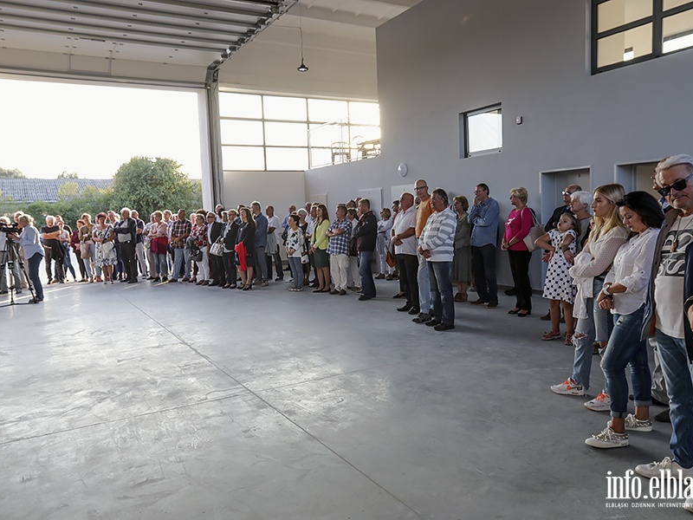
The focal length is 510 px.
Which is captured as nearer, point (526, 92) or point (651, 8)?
point (651, 8)

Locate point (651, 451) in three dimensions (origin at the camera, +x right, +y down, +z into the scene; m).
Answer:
(1.79, 1.12, 2.98)

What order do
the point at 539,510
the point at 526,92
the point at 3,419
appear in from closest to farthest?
the point at 539,510 → the point at 3,419 → the point at 526,92

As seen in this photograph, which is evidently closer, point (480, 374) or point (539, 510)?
point (539, 510)

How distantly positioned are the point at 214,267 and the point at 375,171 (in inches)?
174

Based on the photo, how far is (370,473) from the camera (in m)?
2.85

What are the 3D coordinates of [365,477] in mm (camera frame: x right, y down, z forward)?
(103, 1191, 2809)

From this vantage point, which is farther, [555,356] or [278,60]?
[278,60]

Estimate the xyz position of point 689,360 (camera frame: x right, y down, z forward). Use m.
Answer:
(1.57, 0.46, 2.32)

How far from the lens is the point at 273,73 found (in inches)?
616

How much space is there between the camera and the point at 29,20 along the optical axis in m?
10.6

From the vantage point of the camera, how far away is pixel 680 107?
6256mm

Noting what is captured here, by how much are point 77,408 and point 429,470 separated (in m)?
2.89

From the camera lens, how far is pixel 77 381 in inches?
190

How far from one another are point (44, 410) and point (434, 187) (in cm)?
803

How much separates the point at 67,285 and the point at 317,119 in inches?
360

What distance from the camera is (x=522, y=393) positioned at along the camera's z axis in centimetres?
399

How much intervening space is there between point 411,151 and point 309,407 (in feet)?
26.6

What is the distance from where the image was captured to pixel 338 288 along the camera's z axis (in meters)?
9.72

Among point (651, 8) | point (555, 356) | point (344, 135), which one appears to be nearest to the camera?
point (555, 356)

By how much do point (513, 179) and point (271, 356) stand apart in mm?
5437

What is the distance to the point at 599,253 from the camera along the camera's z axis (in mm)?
3420

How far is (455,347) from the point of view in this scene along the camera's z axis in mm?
5446
